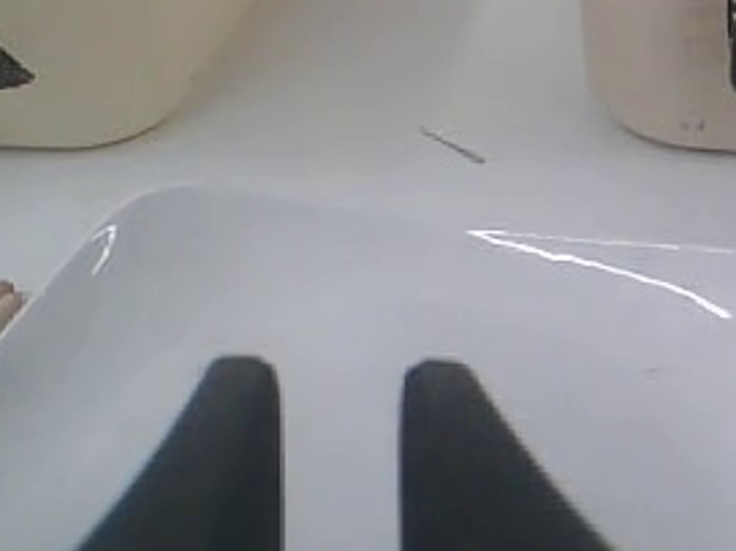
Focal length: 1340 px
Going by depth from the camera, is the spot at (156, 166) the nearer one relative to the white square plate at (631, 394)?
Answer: No
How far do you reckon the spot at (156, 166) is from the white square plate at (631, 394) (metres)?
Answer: 0.225 metres or so.
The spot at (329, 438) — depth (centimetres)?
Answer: The spot at (329, 438) sits about 40.4 centimetres away.
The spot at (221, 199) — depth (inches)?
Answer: Close to 18.7 inches.
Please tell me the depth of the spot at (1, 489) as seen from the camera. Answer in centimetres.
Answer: Roughly 39.8 centimetres.
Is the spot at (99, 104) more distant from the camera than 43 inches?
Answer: No
